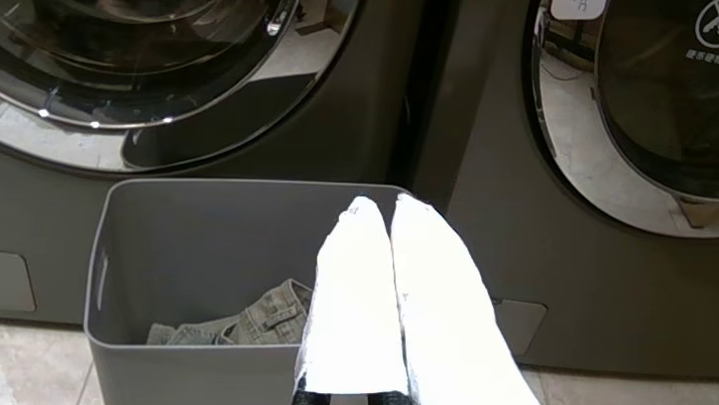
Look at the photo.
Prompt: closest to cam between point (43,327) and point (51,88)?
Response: point (51,88)

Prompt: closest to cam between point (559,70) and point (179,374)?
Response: point (179,374)

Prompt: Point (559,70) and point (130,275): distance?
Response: 0.554 m

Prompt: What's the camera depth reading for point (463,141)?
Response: 0.765 m

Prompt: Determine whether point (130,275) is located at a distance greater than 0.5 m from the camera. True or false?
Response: true

